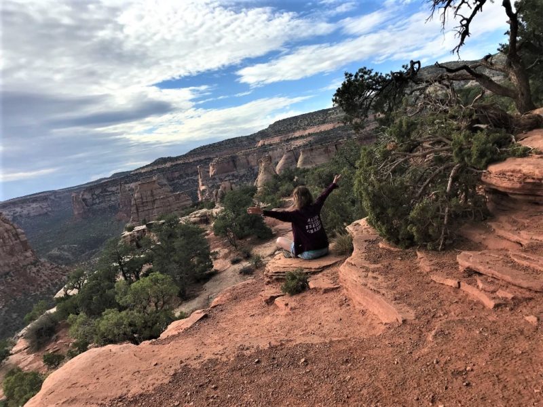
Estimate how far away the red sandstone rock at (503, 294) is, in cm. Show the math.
Edges: (495, 292), (514, 297)
True size ~ 22.0 cm
Size in the image = sqrt((514 - 495)**2 + (297 - 292)**2) = 20 px
Focal length ~ 320 px
Depth = focal length * true size / size in the image = 320 * 22.0 / 20 = 352.0 cm
